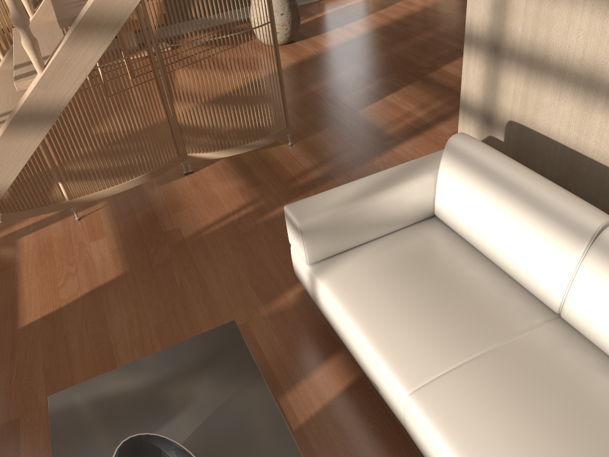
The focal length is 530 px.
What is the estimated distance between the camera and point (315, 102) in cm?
429

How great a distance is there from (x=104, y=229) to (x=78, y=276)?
42 centimetres

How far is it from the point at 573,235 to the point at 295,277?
4.42 ft

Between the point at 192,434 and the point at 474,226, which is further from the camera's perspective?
the point at 474,226

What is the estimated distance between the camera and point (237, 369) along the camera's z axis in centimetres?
185

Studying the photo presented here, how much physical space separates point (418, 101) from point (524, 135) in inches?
73.2

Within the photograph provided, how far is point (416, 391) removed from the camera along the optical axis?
1.61 m

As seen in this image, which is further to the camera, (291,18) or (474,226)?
(291,18)

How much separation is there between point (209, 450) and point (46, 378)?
108 cm

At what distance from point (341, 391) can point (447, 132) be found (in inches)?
87.0

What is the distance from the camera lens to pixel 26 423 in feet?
6.98

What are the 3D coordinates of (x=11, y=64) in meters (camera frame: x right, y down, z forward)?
(-1.42, -0.79, 2.56)

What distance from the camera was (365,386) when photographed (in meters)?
2.09

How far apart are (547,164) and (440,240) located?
603mm

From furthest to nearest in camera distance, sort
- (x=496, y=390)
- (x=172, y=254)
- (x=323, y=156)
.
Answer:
(x=323, y=156) > (x=172, y=254) > (x=496, y=390)

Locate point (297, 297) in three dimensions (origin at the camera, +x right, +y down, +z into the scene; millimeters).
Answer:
(-33, 329, 2529)

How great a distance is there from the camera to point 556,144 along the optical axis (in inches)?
85.6

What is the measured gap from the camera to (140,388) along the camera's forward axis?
1832 mm

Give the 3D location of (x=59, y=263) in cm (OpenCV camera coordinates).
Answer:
(-137, 20, 295)

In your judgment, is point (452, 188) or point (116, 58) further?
point (116, 58)

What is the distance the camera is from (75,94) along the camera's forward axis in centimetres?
291

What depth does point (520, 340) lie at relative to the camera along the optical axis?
1.69 m

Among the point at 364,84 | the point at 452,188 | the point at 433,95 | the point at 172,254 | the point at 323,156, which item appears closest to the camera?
the point at 452,188
